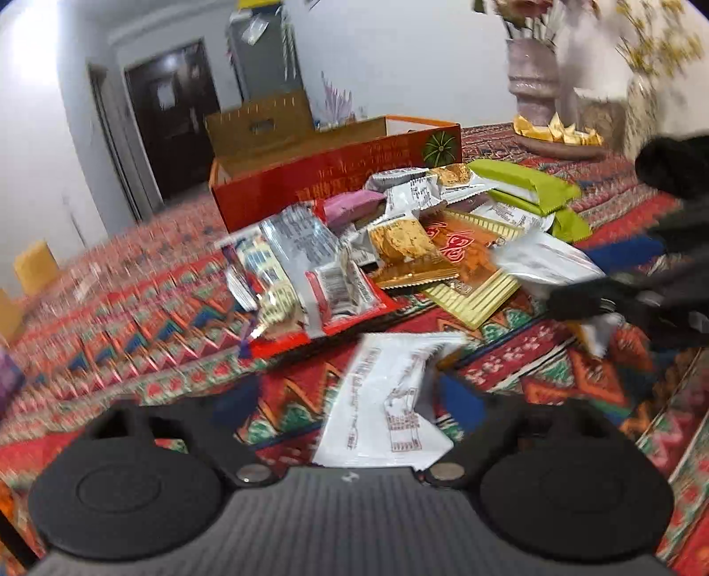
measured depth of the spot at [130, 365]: 21.3 cm.
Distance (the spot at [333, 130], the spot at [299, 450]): 54.5 cm.
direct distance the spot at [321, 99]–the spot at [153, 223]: 225.8 cm.
